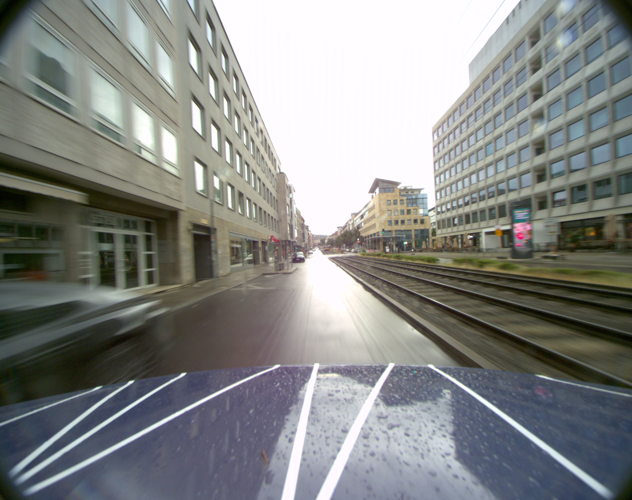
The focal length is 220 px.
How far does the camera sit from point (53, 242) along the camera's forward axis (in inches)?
225

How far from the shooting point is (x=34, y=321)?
1699 millimetres

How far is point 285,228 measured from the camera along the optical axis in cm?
3670

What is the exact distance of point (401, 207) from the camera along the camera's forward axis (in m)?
71.9

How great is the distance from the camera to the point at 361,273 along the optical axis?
14675 millimetres

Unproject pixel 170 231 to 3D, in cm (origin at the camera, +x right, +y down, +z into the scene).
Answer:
(-652, -92, 984)

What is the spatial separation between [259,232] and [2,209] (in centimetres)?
1798

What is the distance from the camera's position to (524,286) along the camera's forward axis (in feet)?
26.2

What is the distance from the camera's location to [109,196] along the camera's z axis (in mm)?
6768

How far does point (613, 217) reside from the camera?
17370mm

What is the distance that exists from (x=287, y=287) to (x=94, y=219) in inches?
278

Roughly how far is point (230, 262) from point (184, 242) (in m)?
5.26

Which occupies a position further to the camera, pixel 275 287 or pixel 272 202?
pixel 272 202

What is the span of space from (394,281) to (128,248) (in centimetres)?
1232

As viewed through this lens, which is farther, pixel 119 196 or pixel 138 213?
pixel 138 213

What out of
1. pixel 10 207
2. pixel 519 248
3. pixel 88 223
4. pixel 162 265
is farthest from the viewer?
pixel 519 248

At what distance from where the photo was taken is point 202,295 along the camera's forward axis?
856 centimetres

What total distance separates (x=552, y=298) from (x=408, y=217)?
231ft

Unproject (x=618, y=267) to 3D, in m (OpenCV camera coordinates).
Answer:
(15.79, 0.78, 11.62)

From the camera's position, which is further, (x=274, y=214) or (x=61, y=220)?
(x=274, y=214)

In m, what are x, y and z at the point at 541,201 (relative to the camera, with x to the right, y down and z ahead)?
(27.84, -6.34, 27.60)

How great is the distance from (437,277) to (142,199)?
12.8 m

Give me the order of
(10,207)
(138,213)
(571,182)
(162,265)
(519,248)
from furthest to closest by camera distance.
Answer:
(571,182)
(519,248)
(162,265)
(138,213)
(10,207)
